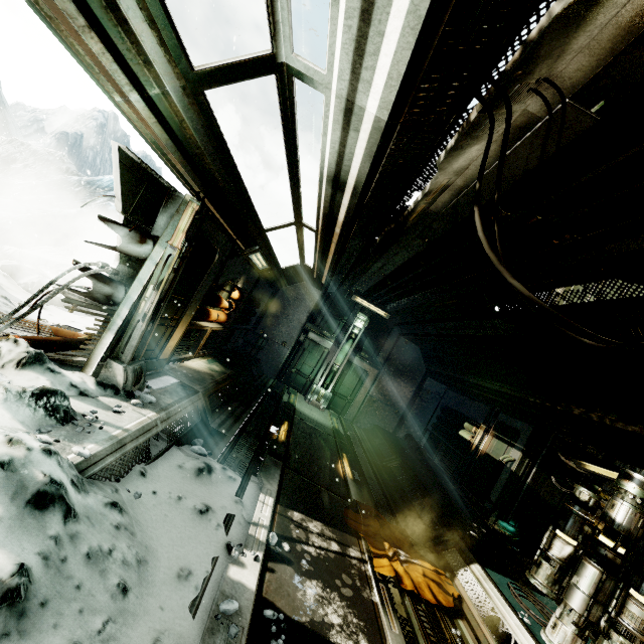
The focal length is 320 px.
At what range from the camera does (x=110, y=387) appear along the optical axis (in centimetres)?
407

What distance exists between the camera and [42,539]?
2.01 metres

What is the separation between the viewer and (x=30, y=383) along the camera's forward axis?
3.31 meters

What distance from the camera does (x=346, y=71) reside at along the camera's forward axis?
222 centimetres

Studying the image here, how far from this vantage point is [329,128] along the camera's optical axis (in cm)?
290

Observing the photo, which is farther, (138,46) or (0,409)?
(0,409)

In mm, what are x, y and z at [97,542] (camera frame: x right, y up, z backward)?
(-1618, -1589, -2316)

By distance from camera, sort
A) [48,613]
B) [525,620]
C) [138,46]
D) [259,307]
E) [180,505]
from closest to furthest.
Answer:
1. [48,613]
2. [138,46]
3. [180,505]
4. [525,620]
5. [259,307]

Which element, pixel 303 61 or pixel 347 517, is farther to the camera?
pixel 347 517

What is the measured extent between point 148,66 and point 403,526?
24.4 feet

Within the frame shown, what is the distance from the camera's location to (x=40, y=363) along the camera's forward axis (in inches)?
140

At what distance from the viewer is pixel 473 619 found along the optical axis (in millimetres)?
4359

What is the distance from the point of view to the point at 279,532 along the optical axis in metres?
4.02

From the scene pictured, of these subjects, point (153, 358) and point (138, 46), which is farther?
point (153, 358)

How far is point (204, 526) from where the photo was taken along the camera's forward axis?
3.38m

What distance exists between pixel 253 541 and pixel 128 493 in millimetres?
1424

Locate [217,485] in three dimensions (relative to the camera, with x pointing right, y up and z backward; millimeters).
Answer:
(-1359, -2134, -4203)

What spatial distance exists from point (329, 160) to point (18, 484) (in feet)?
12.1

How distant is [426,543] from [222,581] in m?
4.51

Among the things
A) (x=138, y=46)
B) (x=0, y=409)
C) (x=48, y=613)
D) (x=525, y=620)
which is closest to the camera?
(x=48, y=613)

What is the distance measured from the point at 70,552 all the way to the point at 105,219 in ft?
11.4

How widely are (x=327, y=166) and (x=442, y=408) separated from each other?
11.7 meters

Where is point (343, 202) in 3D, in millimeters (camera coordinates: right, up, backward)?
(282, 1556, -4203)
